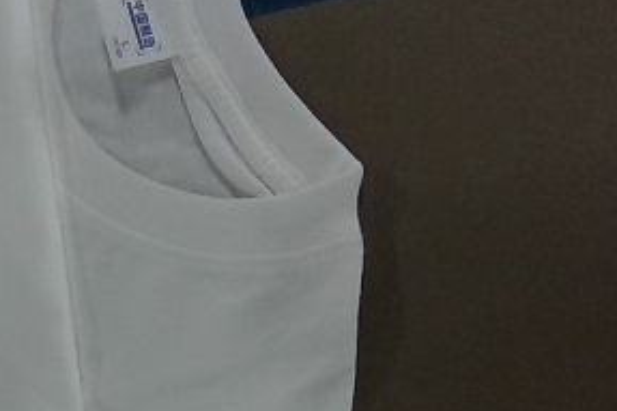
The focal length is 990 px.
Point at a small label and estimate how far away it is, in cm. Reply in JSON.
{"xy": [132, 22], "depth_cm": 36.4}
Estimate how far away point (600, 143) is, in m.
0.315
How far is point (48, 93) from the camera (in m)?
0.374
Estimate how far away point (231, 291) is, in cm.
34.1
